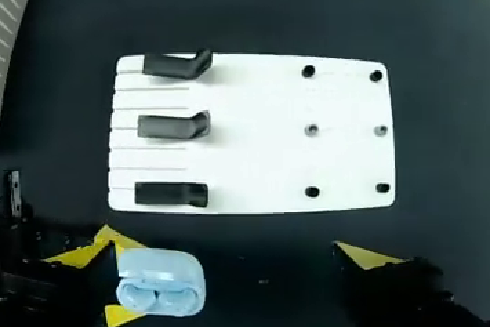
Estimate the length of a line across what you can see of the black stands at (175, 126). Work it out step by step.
Actual span ≈ 6.6 cm
Opposite edges: (138, 129), (210, 124)
Apparent span = √((210 - 138)² + (129 - 124)²) = 72 px
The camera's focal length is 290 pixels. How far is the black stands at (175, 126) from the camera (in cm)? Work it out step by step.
Depth = focal length · actual span / apparent span = 290 · 6.6 / 72 = 26.6 cm
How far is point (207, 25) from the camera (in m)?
0.305
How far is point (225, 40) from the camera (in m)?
0.302
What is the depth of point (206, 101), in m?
0.285
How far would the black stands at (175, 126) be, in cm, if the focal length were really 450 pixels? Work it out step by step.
Depth = focal length · actual span / apparent span = 450 · 6.6 / 72 = 41.2 cm
